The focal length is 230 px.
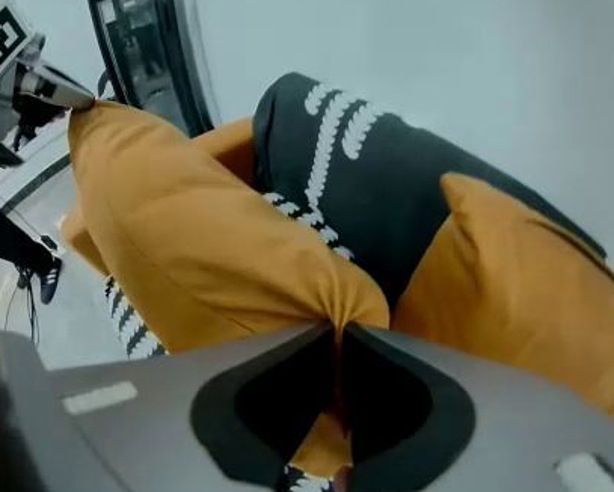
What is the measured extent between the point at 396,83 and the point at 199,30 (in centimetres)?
110.6

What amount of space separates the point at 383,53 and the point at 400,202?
26.5 cm

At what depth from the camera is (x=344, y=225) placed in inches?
19.19

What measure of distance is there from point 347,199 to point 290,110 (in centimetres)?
24.9

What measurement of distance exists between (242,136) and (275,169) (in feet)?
0.403

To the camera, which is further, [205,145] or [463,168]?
[205,145]

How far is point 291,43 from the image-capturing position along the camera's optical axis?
0.432 metres

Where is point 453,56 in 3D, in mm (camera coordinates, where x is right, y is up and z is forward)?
(199, 263, 212)

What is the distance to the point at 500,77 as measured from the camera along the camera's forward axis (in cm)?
18.2

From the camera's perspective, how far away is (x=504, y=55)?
15.9 centimetres

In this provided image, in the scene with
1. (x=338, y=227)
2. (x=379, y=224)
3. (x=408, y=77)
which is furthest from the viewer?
(x=338, y=227)

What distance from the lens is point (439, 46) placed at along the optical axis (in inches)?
8.51

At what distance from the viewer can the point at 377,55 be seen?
0.301m

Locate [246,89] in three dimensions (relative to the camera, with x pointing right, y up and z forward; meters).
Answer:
(-0.245, 0.577, 0.739)

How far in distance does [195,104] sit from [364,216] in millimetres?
1163

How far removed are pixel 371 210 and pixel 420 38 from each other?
304mm

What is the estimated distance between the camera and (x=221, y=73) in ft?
2.754

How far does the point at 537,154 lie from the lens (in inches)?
7.83

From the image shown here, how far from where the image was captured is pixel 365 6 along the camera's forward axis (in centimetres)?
25.2

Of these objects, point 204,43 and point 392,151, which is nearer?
point 392,151

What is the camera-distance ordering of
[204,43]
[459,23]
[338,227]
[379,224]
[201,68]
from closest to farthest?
[459,23], [379,224], [338,227], [204,43], [201,68]

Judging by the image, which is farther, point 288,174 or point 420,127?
point 288,174

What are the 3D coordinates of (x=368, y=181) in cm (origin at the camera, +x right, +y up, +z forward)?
(11.0, 11.5, 38.7)
